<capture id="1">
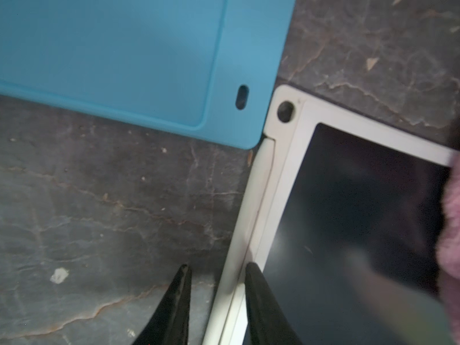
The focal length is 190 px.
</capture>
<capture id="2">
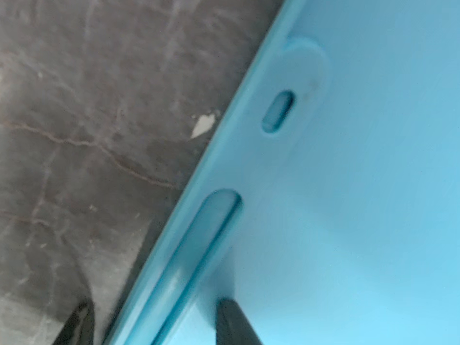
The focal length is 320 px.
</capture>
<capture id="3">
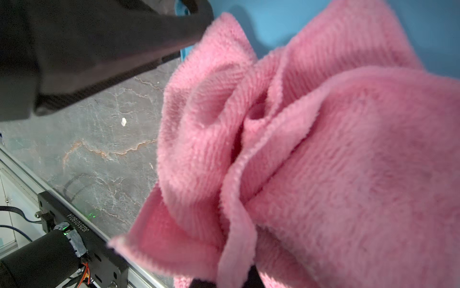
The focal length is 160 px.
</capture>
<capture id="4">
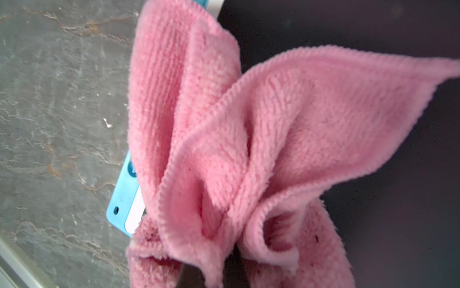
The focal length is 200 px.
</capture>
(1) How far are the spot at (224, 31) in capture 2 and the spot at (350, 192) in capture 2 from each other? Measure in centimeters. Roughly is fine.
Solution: About 5 cm.
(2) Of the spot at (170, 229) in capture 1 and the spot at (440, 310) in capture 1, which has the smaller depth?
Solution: The spot at (170, 229) in capture 1 is closer.
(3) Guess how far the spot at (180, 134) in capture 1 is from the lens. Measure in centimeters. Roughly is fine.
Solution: Maybe 8 cm.
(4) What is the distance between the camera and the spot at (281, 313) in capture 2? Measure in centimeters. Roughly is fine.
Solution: About 11 cm from the camera.
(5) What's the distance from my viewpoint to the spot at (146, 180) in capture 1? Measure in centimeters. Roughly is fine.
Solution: Around 8 cm.
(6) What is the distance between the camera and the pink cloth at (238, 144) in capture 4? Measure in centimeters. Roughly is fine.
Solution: Estimated at 7 cm.
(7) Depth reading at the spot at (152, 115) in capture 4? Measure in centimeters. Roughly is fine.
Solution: About 7 cm from the camera.
